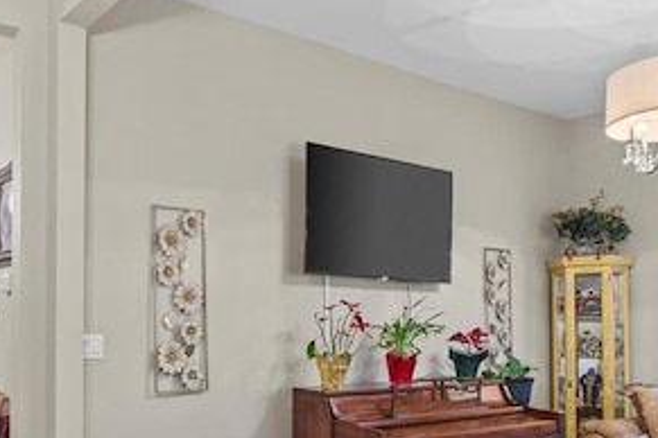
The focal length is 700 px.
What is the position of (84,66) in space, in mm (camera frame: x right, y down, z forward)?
(-1094, -680, 3083)

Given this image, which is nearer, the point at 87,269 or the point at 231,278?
the point at 87,269

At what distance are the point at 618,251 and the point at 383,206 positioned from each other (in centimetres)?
220

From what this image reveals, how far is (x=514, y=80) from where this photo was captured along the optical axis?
16.6 ft

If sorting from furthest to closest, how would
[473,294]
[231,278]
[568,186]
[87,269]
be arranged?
[568,186] > [473,294] > [231,278] > [87,269]

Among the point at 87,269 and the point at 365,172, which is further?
the point at 365,172

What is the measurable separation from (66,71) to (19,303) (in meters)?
1.04

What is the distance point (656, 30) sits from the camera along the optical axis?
4.39 metres

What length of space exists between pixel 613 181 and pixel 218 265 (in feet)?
11.1

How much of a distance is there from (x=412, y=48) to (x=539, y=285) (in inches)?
86.1

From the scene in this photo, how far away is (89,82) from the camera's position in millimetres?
3178

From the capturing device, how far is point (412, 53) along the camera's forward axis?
177 inches

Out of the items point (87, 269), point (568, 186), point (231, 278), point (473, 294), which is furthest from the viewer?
point (568, 186)

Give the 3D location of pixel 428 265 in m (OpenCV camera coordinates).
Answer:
(0.59, 0.31, 4.59)

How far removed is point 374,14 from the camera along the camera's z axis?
155 inches

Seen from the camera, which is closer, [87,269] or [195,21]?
[87,269]

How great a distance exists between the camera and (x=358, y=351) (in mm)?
4160

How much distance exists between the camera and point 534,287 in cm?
557

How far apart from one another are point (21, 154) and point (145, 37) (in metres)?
0.89

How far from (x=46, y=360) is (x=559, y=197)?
429 cm

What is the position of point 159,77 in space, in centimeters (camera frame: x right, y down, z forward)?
(-84, -69, 346)

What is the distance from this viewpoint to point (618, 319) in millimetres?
5367

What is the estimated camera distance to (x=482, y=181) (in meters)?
5.25
